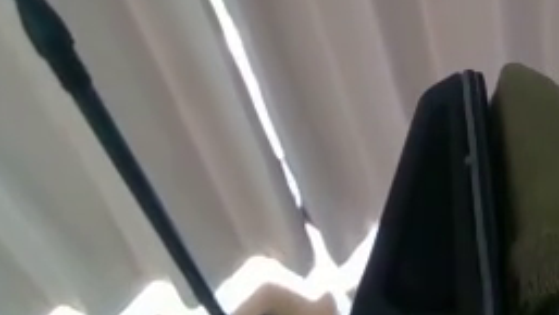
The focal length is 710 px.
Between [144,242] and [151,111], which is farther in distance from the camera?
[144,242]

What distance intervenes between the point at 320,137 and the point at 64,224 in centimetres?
45.7

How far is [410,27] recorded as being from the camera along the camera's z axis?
40.00 inches

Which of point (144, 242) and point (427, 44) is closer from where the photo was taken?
point (427, 44)

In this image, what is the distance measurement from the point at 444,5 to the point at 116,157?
498 millimetres

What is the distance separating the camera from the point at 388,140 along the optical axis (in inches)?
45.90

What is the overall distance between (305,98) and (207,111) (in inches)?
5.84

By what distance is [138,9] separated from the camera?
1.00 m

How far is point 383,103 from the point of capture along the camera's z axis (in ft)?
3.63

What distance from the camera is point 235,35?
101.2 centimetres

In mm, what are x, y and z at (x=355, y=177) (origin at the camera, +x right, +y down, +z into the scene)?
(132, 33, 1240)

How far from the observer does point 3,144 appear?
45.28 inches

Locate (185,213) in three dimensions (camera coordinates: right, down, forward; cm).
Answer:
(-15.2, 9.5, 128.7)

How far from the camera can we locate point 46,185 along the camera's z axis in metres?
1.23

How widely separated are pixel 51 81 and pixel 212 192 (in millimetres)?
325

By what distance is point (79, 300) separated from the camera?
4.771ft

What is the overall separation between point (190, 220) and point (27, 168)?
265 millimetres

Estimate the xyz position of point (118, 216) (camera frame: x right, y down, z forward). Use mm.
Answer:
(-267, 99, 1324)

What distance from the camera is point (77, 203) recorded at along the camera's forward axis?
4.188 ft

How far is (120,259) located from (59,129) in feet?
1.14
